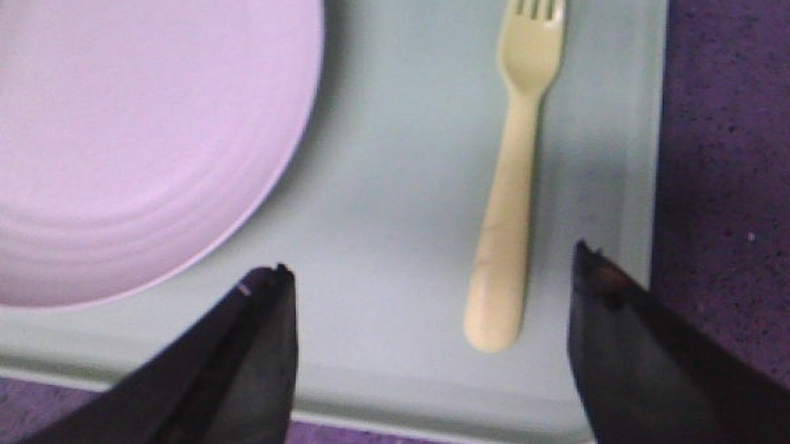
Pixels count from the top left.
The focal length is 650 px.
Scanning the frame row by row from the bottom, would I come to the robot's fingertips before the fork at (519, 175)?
Yes.
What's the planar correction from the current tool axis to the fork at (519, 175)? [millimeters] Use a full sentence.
To center the fork at (519, 175) on the tool axis, the gripper moves 39 mm right and 40 mm down.
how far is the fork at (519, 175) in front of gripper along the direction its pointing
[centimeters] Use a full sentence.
Measured along the approach axis, the fingertips are short of the fork at (519, 175) by 14.8 cm.
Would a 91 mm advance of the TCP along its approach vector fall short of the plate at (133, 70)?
Yes
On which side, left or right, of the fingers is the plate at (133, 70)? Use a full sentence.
To center on the plate at (133, 70), the arm must translate left.
